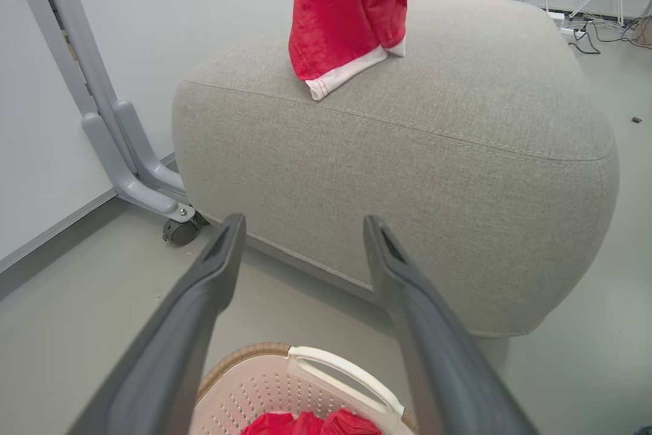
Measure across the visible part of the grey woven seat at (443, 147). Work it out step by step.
Actual size ≈ 50.5 cm
Edges: (210, 60), (613, 211)
Size in pixels = √((613 - 210)² + (211 - 60)²) = 430 px
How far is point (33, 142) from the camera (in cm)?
49.4
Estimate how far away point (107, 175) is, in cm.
63.1
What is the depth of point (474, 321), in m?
0.346
